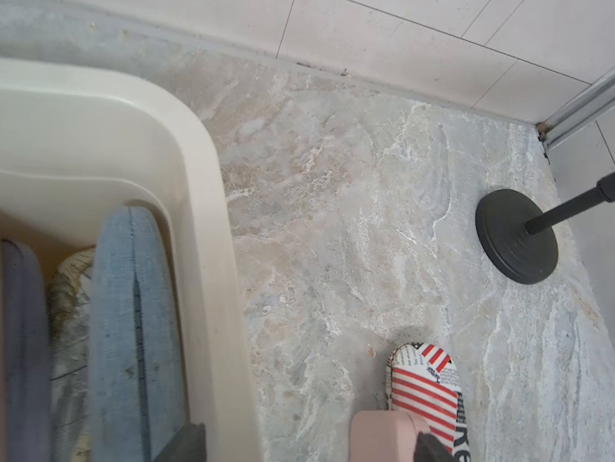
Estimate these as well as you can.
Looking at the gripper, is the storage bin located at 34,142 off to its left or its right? Left.
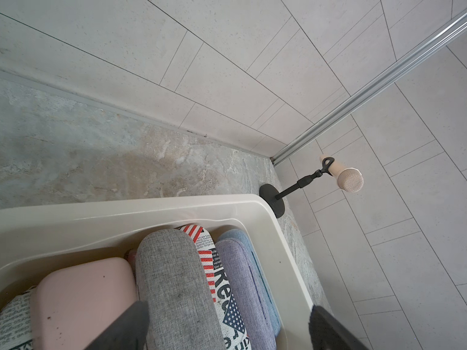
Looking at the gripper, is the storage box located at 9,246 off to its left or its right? Left.
